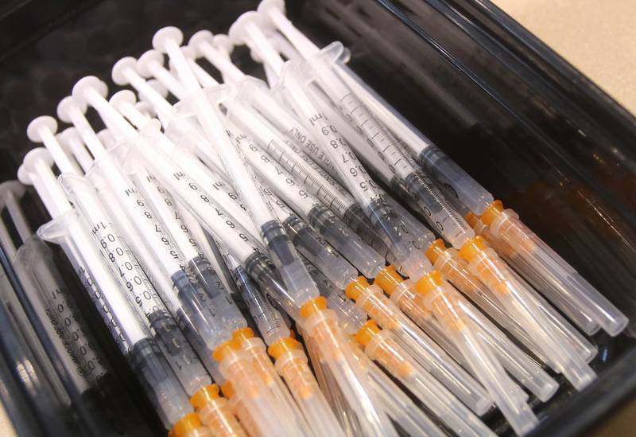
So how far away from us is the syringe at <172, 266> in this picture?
0.291 m
